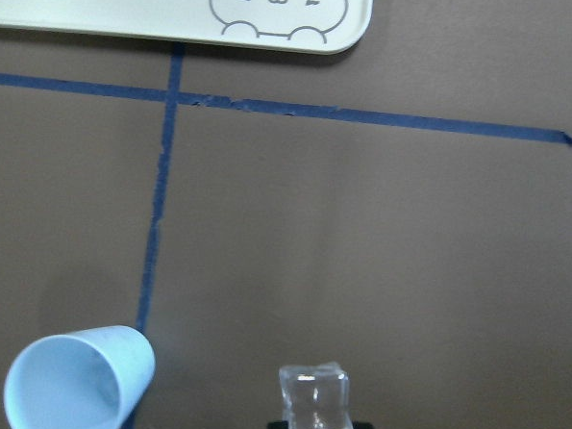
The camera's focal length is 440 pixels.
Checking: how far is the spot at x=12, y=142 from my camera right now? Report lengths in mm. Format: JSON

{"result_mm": 371}

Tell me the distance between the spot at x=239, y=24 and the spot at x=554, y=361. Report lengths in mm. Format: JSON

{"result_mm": 358}

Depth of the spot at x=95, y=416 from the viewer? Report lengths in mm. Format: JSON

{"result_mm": 327}

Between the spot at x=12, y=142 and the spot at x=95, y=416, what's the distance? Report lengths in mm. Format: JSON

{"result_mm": 231}

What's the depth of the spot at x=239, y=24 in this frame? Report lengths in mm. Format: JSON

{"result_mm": 361}

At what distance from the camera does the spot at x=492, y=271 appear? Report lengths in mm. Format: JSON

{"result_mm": 342}

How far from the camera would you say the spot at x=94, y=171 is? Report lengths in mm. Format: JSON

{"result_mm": 365}

